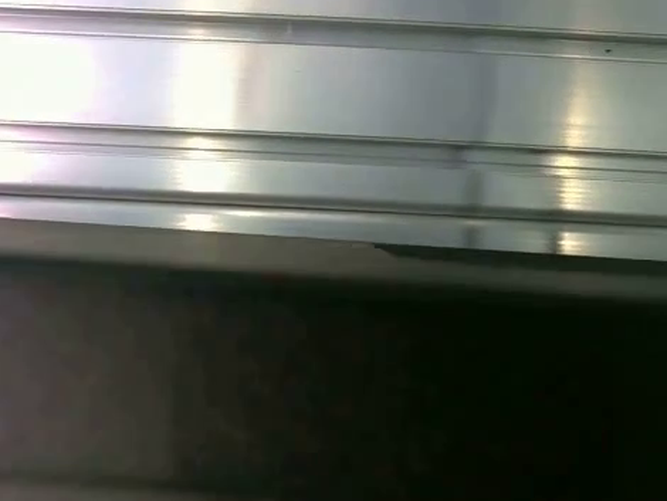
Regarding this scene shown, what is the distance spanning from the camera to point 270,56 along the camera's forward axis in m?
0.205

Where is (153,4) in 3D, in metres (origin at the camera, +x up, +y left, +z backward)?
(0.087, 0.064, -0.201)

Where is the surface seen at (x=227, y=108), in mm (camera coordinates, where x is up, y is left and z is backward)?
(52, 39, -209)

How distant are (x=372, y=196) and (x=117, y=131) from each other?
0.327 ft

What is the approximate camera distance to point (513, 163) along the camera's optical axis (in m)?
0.212

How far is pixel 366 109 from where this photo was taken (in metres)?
0.207

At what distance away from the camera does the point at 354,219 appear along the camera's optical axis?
0.216 m

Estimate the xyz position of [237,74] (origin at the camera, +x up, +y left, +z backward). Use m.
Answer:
(0.064, 0.035, -0.207)

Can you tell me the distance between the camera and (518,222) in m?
0.213

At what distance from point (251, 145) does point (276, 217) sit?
0.029 meters

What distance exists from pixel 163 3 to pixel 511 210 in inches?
5.83

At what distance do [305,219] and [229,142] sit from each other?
4.1 cm

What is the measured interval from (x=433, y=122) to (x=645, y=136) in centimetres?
7.9

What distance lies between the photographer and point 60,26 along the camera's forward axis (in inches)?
8.14

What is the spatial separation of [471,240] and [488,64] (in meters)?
0.065

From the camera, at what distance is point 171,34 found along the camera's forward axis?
20.4 centimetres

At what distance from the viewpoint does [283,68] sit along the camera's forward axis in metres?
0.205

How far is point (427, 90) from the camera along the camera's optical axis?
0.677ft
